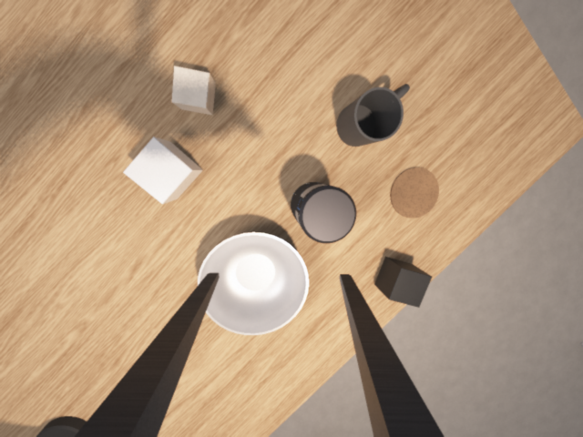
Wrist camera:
**Question:** From the camera's point of view, is the cube at (193, 90) or the mug at (372, 116) farther away?
**Answer:** the mug

**Question:** Please tell me the depth of the coaster at (414, 192) as seen from the camera. No need to be exact.
**Answer:** 43 cm

**Question:** From where the camera sits, does the spot at pixel (136, 309) lie nearer than the block at (163, 170)? Answer yes or no.
**Answer:** no

**Question:** Looking at this photo, what's the depth of the can at (323, 211)? No need to be exact.
**Answer:** 31 cm

